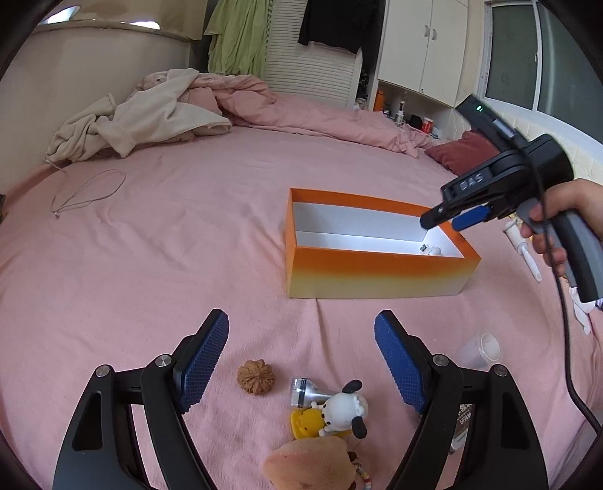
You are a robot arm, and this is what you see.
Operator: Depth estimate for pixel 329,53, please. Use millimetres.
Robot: About 1073 millimetres
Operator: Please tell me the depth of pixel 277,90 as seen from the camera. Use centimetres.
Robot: About 123.2 centimetres
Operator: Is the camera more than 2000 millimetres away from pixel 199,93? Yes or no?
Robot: No
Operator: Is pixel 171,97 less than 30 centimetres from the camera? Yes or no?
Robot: No
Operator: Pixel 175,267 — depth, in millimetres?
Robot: About 234 millimetres
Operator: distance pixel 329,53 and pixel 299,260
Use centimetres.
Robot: About 156.6 centimetres
